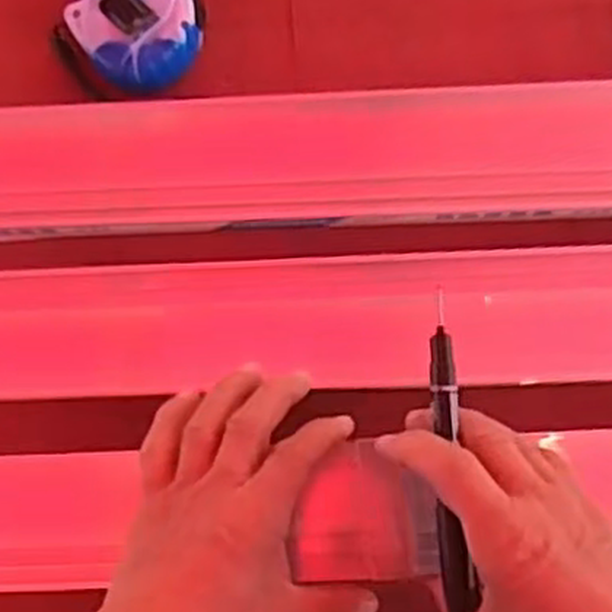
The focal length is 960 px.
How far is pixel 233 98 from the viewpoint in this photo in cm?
55.9

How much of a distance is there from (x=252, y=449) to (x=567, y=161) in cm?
24.0

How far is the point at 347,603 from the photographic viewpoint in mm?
473

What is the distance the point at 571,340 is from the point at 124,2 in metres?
0.31

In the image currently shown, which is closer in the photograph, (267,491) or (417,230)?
(267,491)

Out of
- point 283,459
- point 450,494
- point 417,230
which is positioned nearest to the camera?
point 450,494

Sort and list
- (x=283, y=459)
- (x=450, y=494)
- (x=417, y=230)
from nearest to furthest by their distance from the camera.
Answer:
(x=450, y=494) → (x=283, y=459) → (x=417, y=230)

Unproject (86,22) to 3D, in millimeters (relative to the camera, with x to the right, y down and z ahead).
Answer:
(-125, -161, 542)

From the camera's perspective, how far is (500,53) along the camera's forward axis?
22.28 inches

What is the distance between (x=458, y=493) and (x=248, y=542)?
3.88 inches

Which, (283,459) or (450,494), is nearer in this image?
(450,494)

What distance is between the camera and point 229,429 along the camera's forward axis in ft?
1.54

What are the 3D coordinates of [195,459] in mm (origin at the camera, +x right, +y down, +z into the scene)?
(-54, 75, 465)

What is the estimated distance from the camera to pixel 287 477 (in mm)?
454

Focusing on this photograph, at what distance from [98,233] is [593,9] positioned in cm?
31.1

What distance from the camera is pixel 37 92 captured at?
562 millimetres

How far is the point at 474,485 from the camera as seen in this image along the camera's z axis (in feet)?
1.36

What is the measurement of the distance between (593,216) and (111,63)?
0.28m

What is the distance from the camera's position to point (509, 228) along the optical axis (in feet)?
1.74

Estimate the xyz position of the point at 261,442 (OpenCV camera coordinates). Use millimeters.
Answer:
(-22, 66, 465)

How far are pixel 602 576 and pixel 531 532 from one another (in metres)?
0.03

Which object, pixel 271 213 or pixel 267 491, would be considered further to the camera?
pixel 271 213

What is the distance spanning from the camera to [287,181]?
21.50 inches
